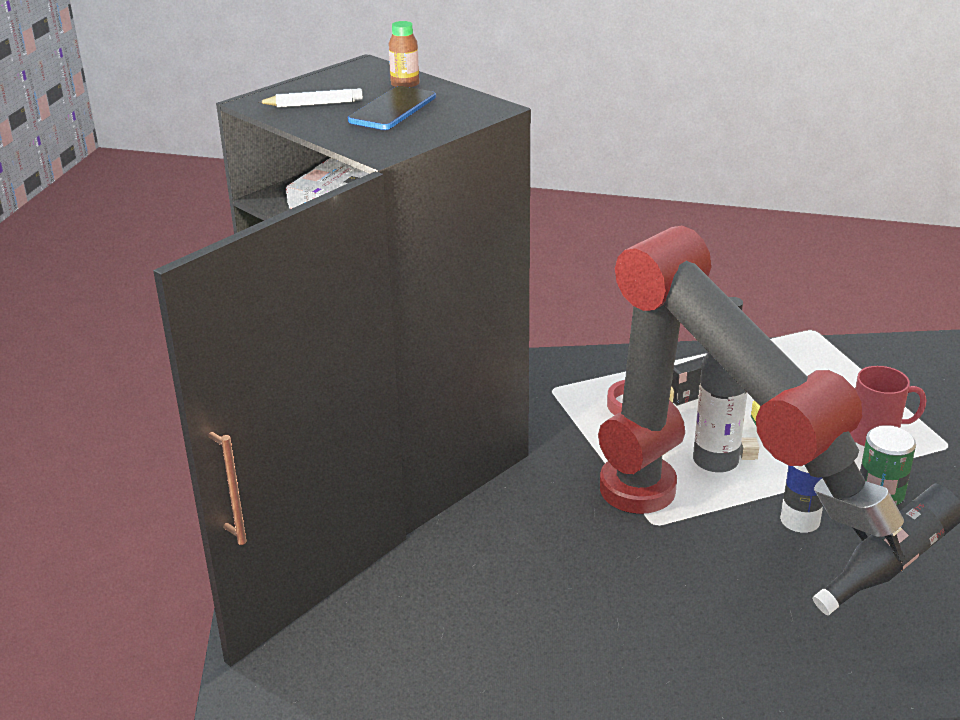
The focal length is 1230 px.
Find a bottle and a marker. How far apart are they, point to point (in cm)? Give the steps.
Bottle: at (403, 55), depth ~ 177.9 cm
Marker: at (314, 98), depth ~ 174.4 cm
Gap across the image ~ 14.3 cm
Depth gap = 177.9 - 174.4 = 3.5 cm
Distance = sqrt(gap across the image**2 + depth gap**2) = sqrt(14.3**2 + 3.5**2) = 14.7 cm
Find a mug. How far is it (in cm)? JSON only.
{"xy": [883, 400], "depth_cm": 200.2}
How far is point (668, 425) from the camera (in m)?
1.881
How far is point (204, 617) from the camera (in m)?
2.747
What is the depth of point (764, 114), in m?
4.266
